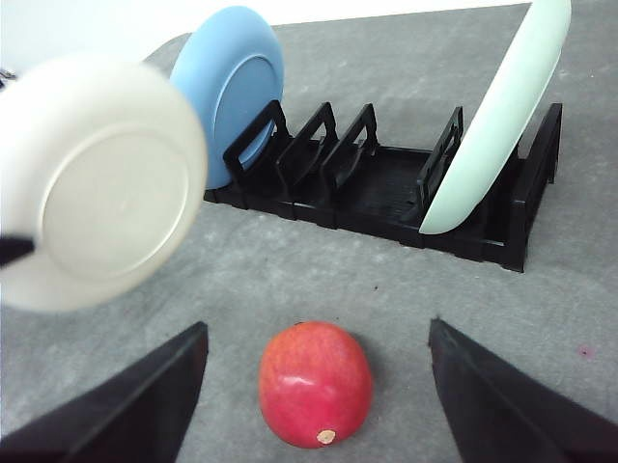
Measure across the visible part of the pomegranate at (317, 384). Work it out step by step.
Actual size ≈ 7.4 cm
Edges: (259, 384), (372, 384)
Size in pixels = 372 - 259 = 113 px
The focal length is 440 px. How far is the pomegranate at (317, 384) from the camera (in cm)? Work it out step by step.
Distance from the camera = focal length × actual size / size in pixels = 440 × 7.4 / 113 = 28.8 cm
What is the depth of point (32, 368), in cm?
43.9
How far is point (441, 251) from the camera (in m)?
0.381
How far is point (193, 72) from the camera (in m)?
0.383
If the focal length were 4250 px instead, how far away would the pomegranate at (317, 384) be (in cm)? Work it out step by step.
Distance from the camera = focal length × actual size / size in pixels = 4250 × 7.4 / 113 = 278.3 cm
